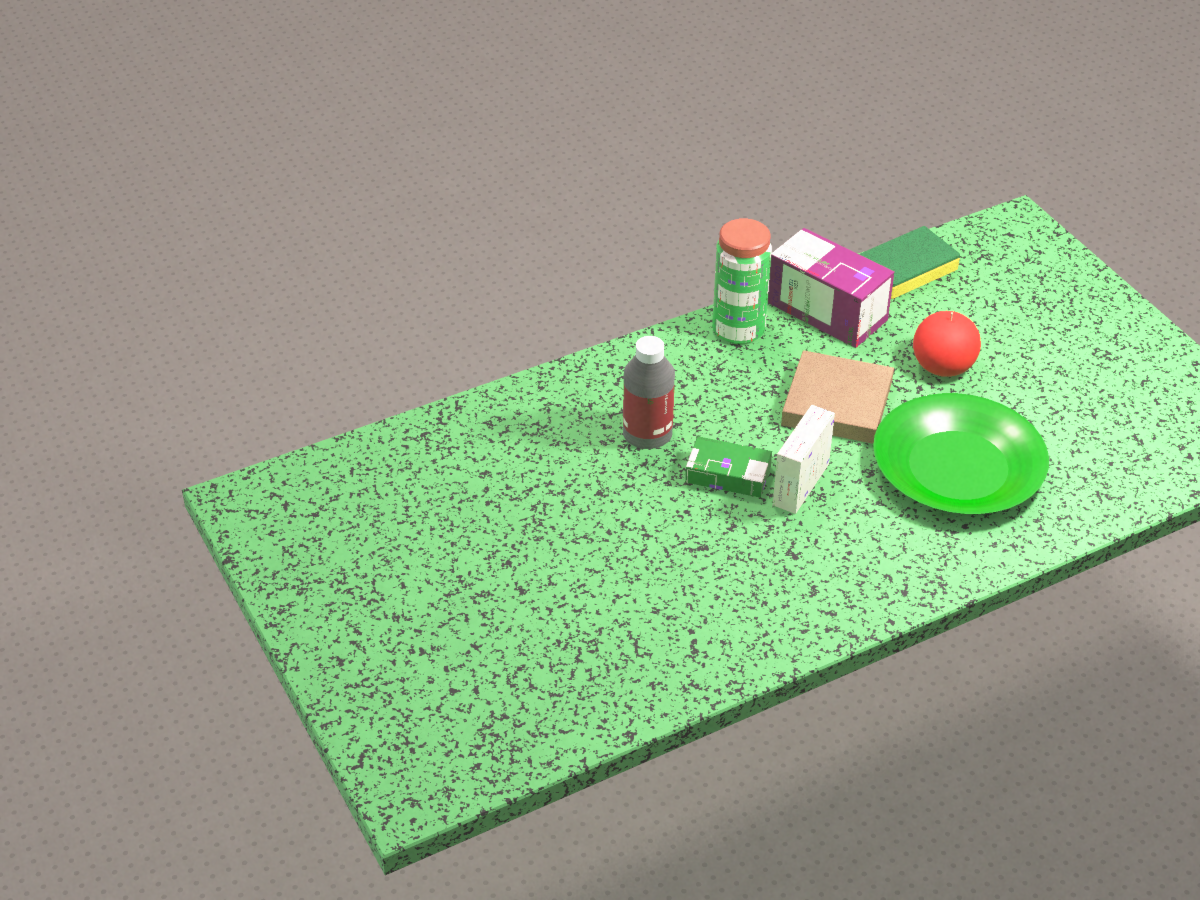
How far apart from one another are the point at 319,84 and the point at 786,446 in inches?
87.69

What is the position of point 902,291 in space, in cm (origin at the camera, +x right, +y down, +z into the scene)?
(35.8, -18.8, 235.4)

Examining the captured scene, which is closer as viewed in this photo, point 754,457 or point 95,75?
point 754,457

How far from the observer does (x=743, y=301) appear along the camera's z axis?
7.362 ft

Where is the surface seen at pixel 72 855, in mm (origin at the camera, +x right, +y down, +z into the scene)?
(-711, 547, 2679)

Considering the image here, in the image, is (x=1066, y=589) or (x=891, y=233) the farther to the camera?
(x=891, y=233)

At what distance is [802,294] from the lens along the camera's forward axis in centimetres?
229.9

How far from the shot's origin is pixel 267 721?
2845 millimetres

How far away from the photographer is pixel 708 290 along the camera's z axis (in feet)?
11.646

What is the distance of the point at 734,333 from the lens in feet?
7.473

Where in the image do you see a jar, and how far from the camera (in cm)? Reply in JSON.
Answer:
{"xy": [741, 281], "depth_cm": 222.4}

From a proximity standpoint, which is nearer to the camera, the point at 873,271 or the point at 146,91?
the point at 873,271

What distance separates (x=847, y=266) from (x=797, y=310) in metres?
0.082

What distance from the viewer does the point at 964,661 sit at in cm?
293.0

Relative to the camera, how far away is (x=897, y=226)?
3.687 metres

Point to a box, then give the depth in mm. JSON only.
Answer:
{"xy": [803, 459], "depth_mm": 2049}

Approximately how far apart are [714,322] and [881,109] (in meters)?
1.804

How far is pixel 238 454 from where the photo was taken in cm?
324.2

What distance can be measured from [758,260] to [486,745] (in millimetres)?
657
